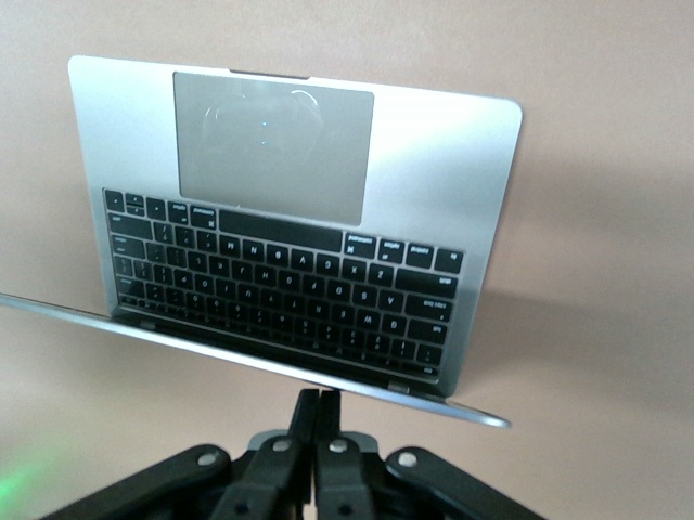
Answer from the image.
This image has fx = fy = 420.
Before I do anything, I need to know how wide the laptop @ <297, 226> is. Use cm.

20.7 cm

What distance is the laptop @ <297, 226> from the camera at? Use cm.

29.0 cm

